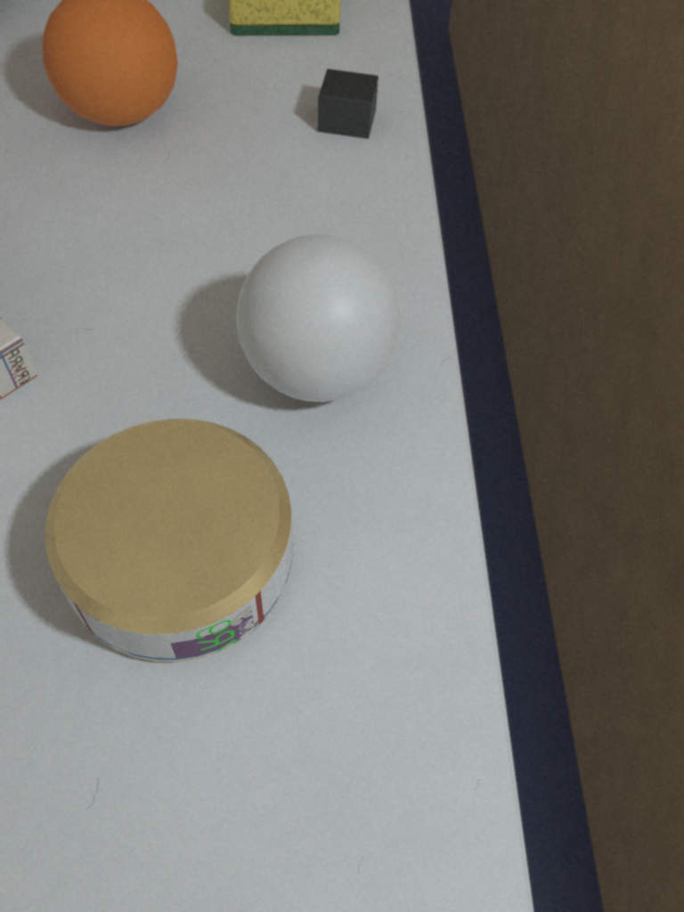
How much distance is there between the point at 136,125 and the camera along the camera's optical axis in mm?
465

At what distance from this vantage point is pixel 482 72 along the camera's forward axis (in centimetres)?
161.6

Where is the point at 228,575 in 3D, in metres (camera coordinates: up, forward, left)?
(-0.040, 0.286, 0.038)

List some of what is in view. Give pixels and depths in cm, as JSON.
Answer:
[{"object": "block", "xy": [347, 103], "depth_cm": 44.8}]

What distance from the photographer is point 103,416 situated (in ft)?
1.19

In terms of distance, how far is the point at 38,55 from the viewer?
496 mm

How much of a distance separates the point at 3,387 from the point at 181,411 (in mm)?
74

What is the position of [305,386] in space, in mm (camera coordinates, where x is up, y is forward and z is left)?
(27, 334, 14)

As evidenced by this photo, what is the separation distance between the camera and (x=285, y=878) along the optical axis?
0.882ft

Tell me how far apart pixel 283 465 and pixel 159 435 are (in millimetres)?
57

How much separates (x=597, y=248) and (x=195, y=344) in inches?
29.10

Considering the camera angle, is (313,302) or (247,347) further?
(247,347)

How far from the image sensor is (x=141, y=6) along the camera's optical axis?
42.5 cm

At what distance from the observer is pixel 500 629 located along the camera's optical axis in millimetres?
1188

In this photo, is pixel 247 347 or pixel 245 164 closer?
pixel 247 347

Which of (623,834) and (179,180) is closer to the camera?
(179,180)

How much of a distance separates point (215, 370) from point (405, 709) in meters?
0.17

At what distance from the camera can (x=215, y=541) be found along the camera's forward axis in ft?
0.96
